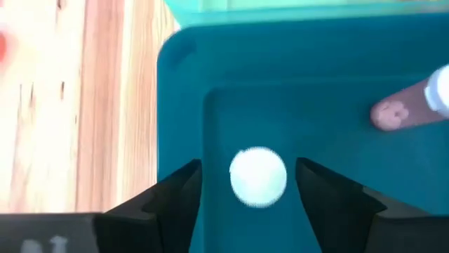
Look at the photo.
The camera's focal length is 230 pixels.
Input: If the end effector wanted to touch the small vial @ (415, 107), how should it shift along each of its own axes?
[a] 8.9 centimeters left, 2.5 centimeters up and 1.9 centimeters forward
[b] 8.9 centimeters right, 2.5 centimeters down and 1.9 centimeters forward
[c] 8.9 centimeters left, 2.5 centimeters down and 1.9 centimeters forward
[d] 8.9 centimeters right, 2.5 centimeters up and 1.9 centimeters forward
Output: [d]
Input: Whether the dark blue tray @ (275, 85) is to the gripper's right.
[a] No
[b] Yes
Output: [b]
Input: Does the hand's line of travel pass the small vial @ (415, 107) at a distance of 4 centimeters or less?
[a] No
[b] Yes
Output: [a]
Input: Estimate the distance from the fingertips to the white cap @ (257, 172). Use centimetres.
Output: 1.1 centimeters
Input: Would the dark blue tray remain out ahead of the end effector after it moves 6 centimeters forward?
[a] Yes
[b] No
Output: [a]
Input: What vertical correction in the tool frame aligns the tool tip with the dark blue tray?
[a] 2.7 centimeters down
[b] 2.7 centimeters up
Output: [b]
